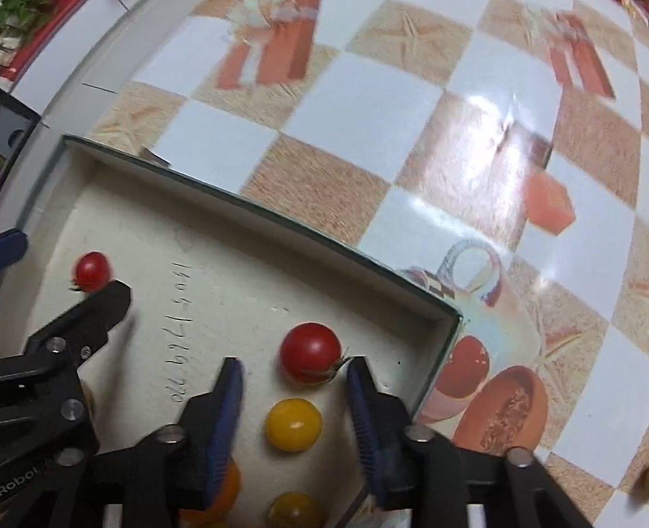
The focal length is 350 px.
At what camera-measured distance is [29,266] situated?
14.3cm

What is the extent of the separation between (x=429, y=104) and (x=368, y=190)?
62mm

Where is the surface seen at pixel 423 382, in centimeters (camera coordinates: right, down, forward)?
(3.6, 4.1, 11.5)

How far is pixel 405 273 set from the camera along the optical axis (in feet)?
0.485

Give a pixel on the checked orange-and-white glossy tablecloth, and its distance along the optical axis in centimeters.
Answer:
(415, 93), 16.7 centimeters

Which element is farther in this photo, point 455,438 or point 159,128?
point 159,128

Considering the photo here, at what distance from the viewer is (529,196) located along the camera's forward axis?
14.8cm

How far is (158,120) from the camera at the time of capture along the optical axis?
0.178m

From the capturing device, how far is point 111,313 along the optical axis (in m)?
0.110

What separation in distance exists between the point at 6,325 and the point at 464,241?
0.248 m

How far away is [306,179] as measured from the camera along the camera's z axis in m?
0.162

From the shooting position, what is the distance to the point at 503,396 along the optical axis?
0.429ft

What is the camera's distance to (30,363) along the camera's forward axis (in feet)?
0.223

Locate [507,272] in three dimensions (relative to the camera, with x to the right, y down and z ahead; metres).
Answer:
(0.083, 0.003, 0.142)

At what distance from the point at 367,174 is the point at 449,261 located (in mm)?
55

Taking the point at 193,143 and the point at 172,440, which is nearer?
the point at 172,440

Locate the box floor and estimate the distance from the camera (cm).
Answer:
(176, 336), 14.6 cm

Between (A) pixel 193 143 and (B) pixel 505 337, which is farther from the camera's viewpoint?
(A) pixel 193 143

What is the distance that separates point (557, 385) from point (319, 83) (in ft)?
0.638
